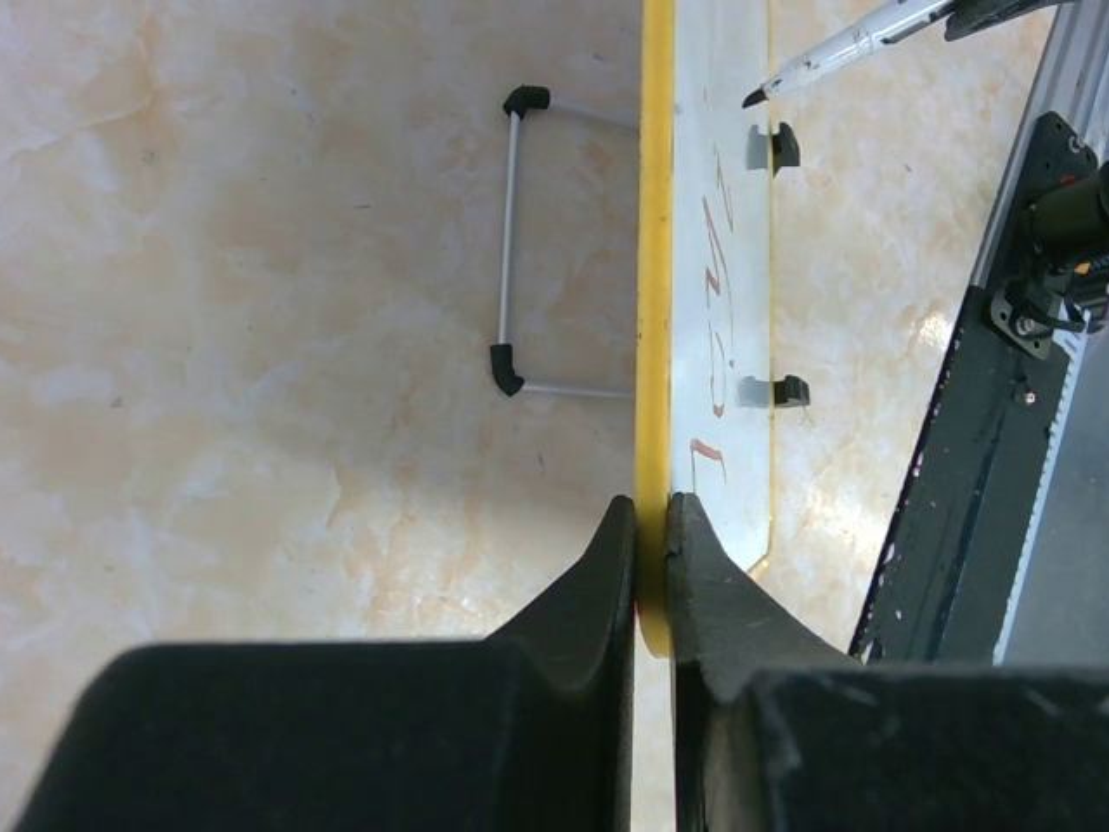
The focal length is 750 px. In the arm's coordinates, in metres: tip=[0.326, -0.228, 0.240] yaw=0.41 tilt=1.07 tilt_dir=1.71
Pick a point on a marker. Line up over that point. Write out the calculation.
Marker: pixel (815, 59)
Spot straight below the gripper: (444, 516)
Gap right in the image ≈ 0.052 m
Gap up in the image ≈ 0.120 m
Image right, in the arm's axes = (cos(yaw), sin(yaw)) = (cos(0.41), sin(0.41)) = (0.917, 0.399)
Image up, in the arm's axes = (-sin(yaw), cos(yaw)) = (-0.399, 0.917)
Move = gap right * image right + gap up * image up = 0.052 * (0.917, 0.399) + 0.120 * (-0.399, 0.917) = (0.000, 0.131) m
New position = tip + move = (0.326, -0.228) + (0.000, 0.131) = (0.326, -0.097) m
Length of the move = sqrt(0.000^2 + 0.131^2) = 0.131 m
Already lined up (within 0.02 m)? 0.131 >= 0.02, so no
